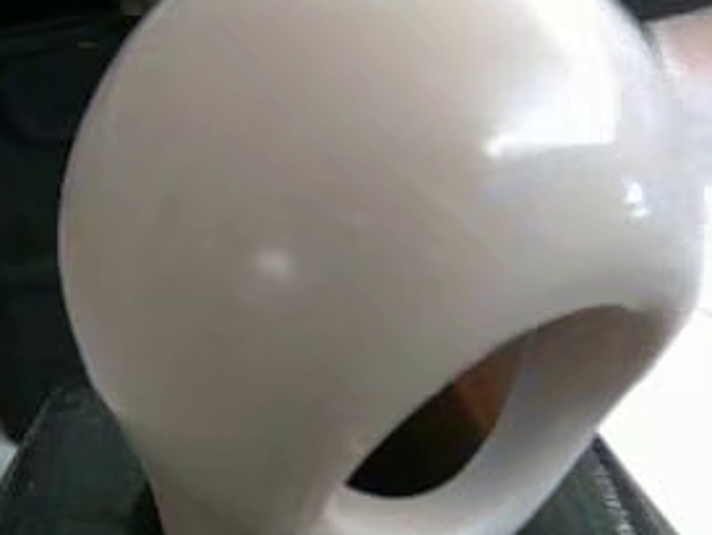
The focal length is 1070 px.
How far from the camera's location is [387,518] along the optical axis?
0.189ft

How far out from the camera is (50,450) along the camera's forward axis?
7.0 cm

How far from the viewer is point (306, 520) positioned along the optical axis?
0.055m

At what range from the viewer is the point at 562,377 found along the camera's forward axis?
0.195ft

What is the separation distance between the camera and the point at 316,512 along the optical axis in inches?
2.17

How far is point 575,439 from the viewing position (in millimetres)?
60

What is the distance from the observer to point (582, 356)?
0.059 m

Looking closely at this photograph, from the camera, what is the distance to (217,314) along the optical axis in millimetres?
54

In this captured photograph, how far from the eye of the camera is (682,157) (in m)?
0.062
